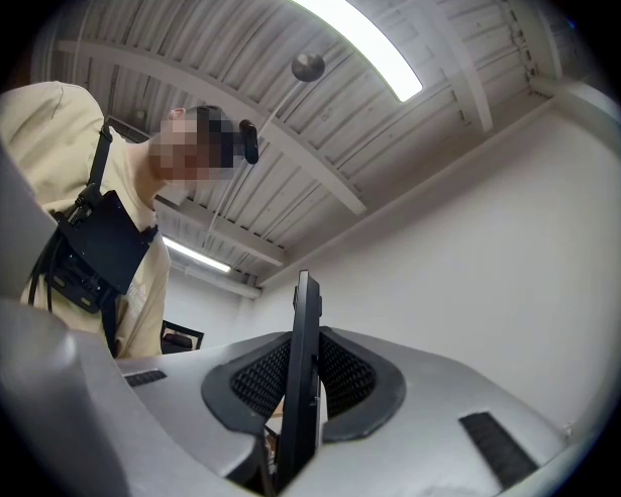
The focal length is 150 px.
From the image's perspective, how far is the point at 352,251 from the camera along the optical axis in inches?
64.60

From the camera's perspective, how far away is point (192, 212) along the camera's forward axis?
5.763ft

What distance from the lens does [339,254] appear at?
1.765 metres

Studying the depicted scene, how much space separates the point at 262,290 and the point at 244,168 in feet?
7.194

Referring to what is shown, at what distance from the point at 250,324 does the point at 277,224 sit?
1.954 metres

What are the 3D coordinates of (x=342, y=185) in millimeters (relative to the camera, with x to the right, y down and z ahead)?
(310, -604, 1385)

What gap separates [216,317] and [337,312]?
8.483 ft

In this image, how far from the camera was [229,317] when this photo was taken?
2802 mm

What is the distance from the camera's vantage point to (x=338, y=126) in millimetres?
1190

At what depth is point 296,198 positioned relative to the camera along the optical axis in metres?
1.837

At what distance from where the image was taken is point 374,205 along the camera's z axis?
1562mm

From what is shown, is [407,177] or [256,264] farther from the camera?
[256,264]

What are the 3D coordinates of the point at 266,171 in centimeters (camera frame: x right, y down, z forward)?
(-49.9, -87.1, 157.4)

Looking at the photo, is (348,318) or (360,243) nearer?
(348,318)

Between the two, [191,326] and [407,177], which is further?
[191,326]

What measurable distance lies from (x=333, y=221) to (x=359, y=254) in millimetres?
609

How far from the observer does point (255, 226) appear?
2222 mm

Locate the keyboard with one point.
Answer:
[305, 331]
